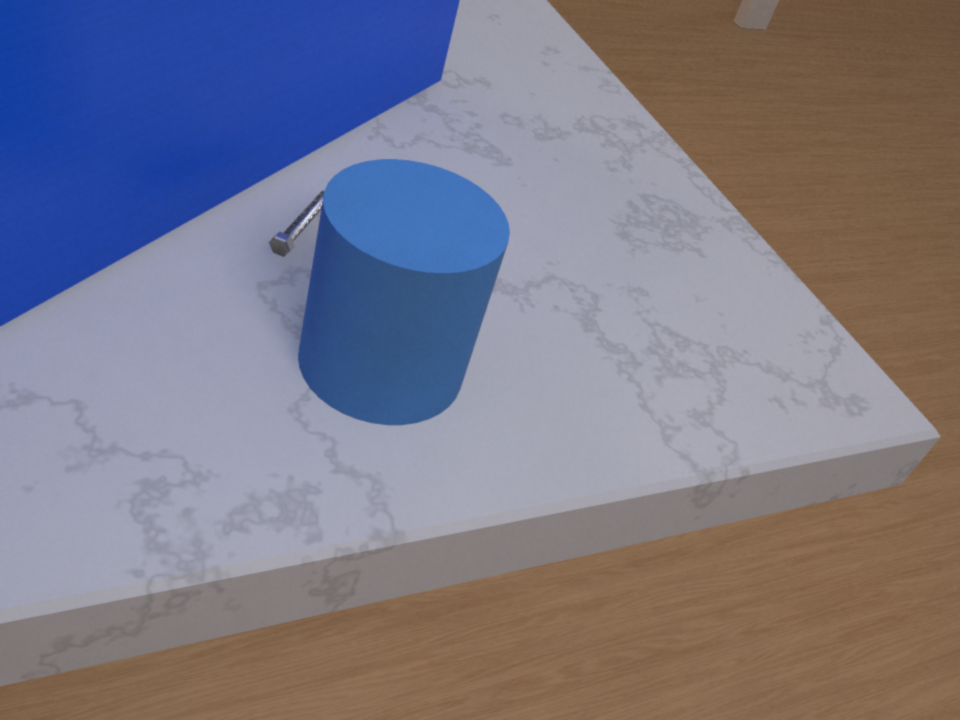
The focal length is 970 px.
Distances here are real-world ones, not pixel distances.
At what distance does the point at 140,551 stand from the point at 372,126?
7.81 inches

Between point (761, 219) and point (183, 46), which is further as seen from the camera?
point (761, 219)

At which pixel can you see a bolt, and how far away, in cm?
(297, 226), 29.3 cm

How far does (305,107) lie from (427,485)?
0.140 metres

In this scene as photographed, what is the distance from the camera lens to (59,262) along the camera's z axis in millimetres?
246

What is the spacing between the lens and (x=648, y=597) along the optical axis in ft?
3.480

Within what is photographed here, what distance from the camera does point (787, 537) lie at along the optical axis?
1.178 meters

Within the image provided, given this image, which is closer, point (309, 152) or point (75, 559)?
point (75, 559)

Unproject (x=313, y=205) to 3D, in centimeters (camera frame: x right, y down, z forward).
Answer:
(-5.2, -4.8, 30.3)

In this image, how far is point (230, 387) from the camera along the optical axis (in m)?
0.246

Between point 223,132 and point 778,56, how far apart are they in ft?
7.554

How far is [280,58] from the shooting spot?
285 millimetres

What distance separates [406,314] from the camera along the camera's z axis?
224 mm

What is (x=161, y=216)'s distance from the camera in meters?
0.274

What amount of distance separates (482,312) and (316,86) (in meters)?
0.116

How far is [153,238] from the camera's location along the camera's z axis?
0.904 ft

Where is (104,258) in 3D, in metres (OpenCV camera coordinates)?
(-0.101, -0.027, 0.261)

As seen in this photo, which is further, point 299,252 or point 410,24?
point 410,24
